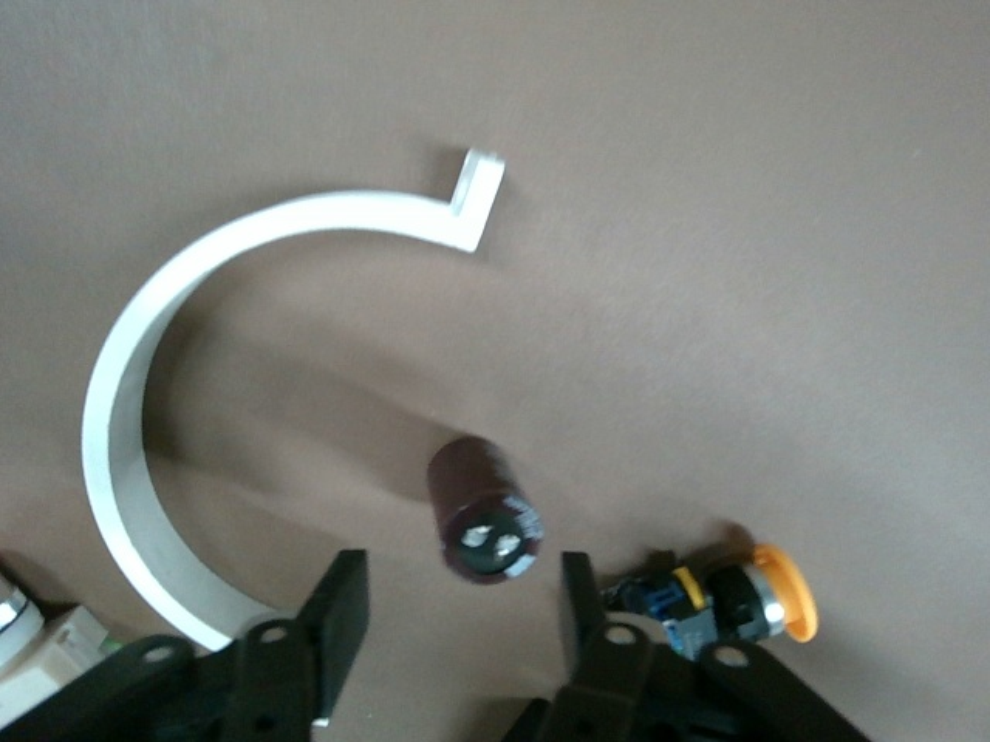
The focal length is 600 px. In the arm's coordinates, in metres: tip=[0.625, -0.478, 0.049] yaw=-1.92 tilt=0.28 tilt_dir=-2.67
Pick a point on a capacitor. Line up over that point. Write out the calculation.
Capacitor: at (484, 509)
Spot straight below the gripper: (458, 588)
Gap right in the image ~ 0.009 m
Gap up in the image ~ 0.023 m
Image right, in the arm's axes = (cos(yaw), sin(yaw)) = (cos(-1.92), sin(-1.92)) = (-0.342, -0.940)
Image up, in the arm's axes = (-sin(yaw), cos(yaw)) = (0.940, -0.342)
Move = gap right * image right + gap up * image up = 0.009 * (-0.342, -0.940) + 0.023 * (0.940, -0.342) = (0.019, -0.016) m
Goal = tip + move = (0.625, -0.478) + (0.019, -0.016) = (0.644, -0.494) m
Distance to move = sqrt(0.019**2 + (-0.016)**2) = 0.025 m
Lined up already (within 0.02 m)? 0.025 >= 0.02, so no
